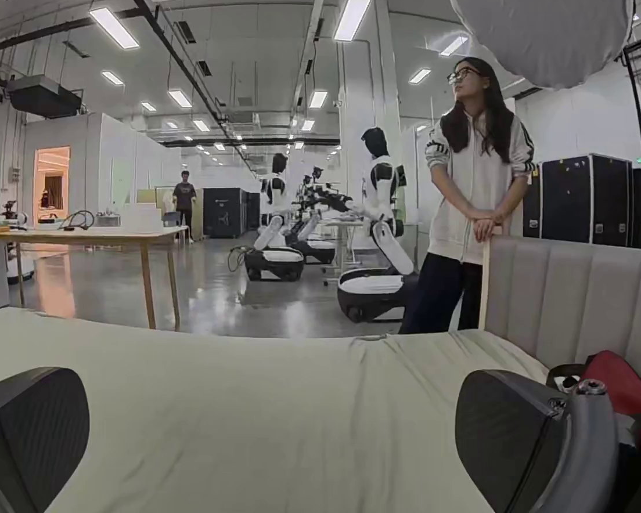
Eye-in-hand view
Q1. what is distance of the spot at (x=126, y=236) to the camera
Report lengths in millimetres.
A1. 1687 millimetres

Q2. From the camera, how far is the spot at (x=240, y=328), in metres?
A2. 2.462 metres

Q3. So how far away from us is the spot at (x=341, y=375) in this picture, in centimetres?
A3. 86.5 centimetres

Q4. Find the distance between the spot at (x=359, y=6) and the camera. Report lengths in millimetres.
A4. 3276 millimetres

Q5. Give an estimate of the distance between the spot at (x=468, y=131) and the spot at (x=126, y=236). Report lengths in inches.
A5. 73.2 inches

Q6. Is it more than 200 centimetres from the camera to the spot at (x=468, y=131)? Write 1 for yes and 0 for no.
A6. 0

